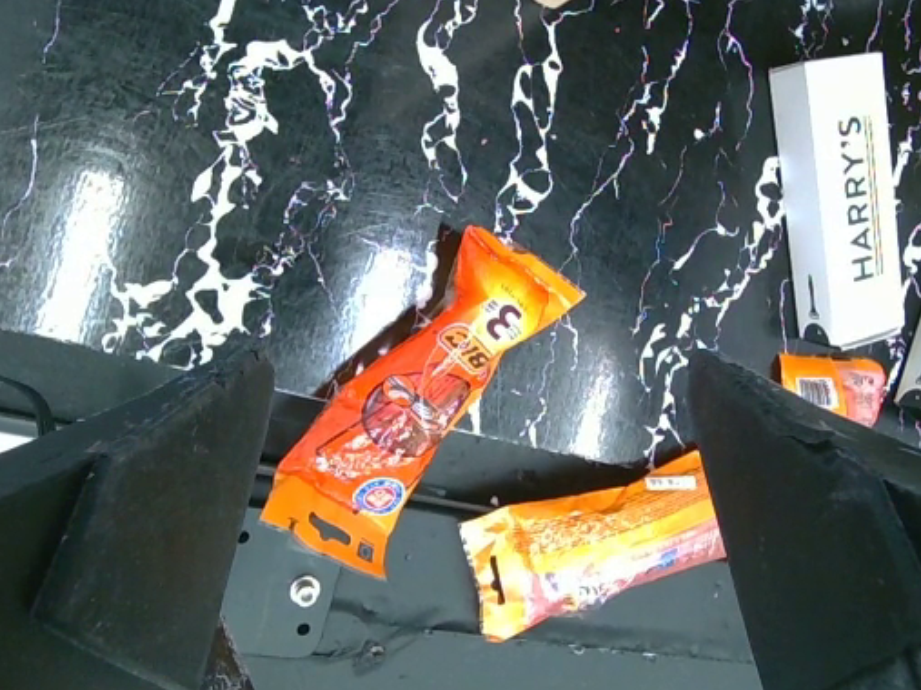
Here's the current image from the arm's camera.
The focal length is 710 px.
Prompt: is the box at (831, 122) on the left or right of the robot's hand in this shot?
Response: right

Prompt: Please state how far the orange packet at (342, 485) has to travel left/right, up/down and forward/back, in directions relative to the camera, to get to the box at (831, 122). Give it in m. Positive means left and down and forward.
Response: [-0.261, -0.184, +0.071]

